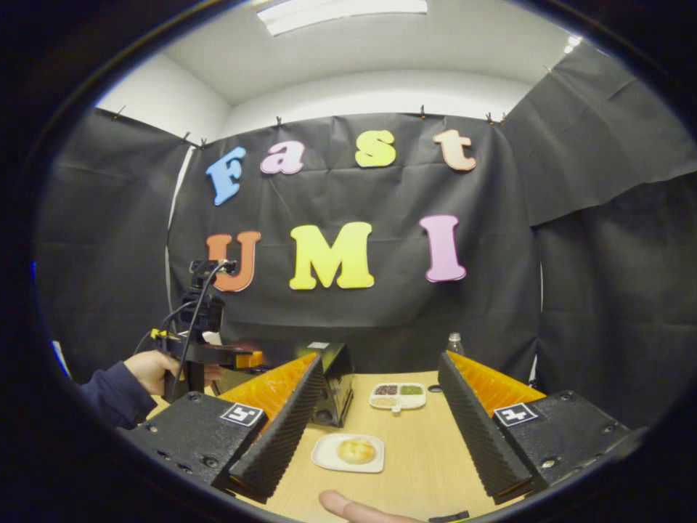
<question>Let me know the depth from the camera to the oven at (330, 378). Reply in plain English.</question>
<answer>It's about 428 millimetres away.</answer>
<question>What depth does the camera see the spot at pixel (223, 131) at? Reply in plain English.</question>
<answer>1391 millimetres.</answer>
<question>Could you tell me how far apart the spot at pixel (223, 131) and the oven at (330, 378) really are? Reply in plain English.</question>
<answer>About 2049 millimetres, straight-line.</answer>
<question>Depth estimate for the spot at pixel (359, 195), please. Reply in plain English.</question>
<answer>That's 995 millimetres.</answer>
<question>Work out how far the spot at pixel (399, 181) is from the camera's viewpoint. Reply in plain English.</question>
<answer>About 975 millimetres from the camera.</answer>
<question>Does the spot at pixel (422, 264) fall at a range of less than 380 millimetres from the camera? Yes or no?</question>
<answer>No</answer>
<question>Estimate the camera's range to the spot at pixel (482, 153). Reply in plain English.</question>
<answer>902 millimetres.</answer>
